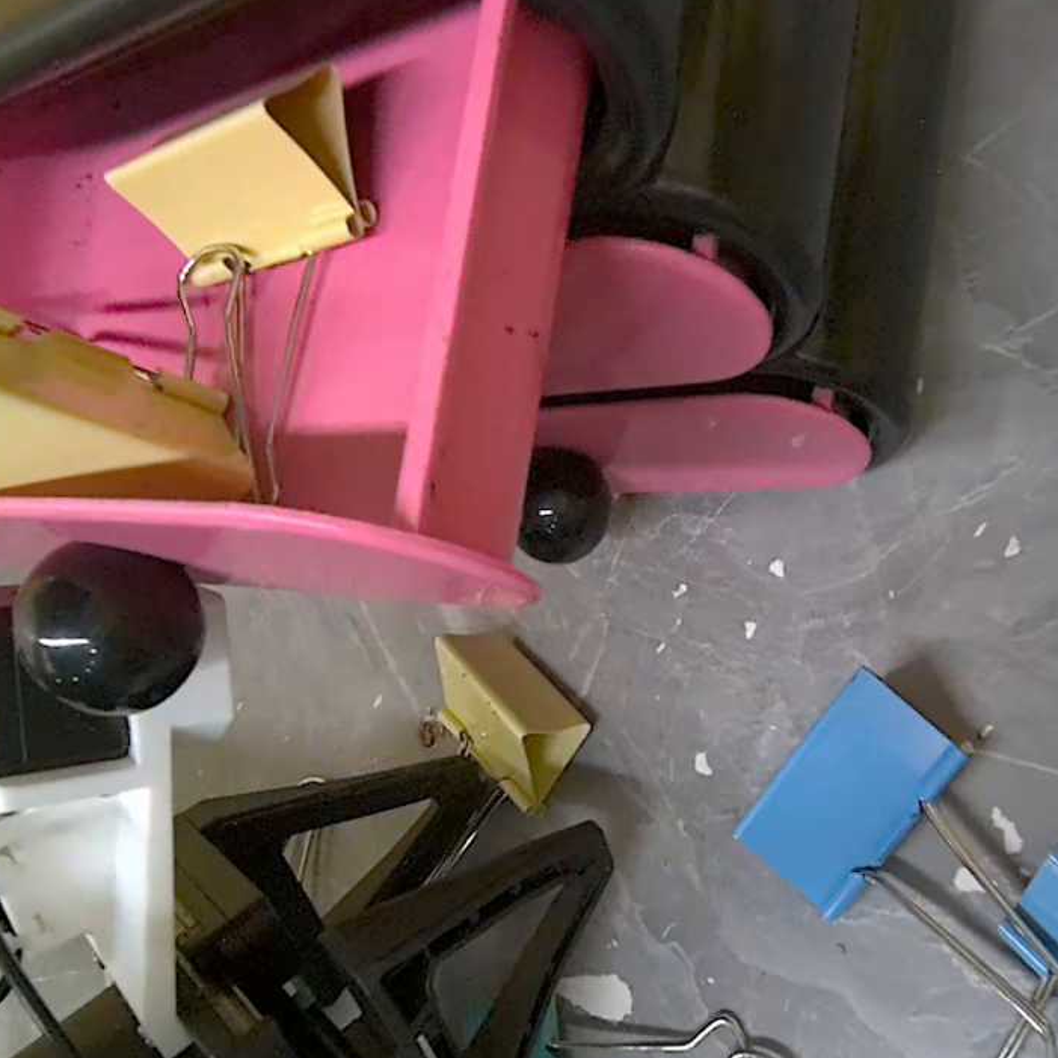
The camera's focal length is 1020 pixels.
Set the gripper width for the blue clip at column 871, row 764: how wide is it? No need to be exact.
My estimate is 3 centimetres.
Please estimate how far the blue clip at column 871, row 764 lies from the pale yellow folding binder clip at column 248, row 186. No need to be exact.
~17 centimetres
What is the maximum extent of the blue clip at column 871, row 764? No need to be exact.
It comes to about 5 centimetres.
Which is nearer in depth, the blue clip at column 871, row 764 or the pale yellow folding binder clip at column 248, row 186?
The pale yellow folding binder clip sits closer.
